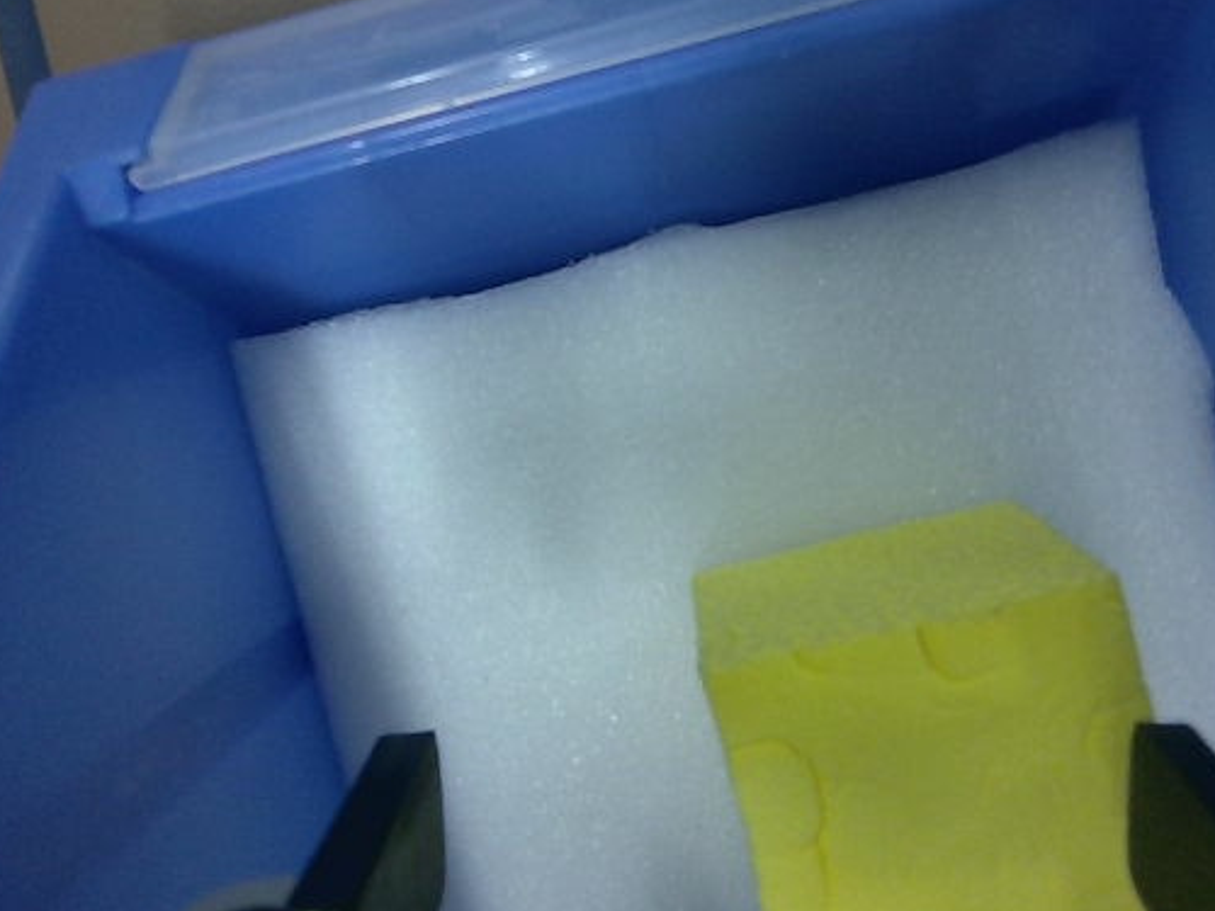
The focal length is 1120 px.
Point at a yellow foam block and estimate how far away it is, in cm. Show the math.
Position in the image: (929, 696)
Edges: (736, 790), (1145, 701)
Span in the image = sqrt((1145 - 736)**2 + (790 - 701)**2) = 419 px
True span ~ 5.4 cm
Distance = focal length * true span / span in the image = 1120 * 5.4 / 419 = 14.4 cm
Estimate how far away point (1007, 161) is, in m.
0.20
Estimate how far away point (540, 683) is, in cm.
20.6
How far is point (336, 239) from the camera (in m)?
0.19
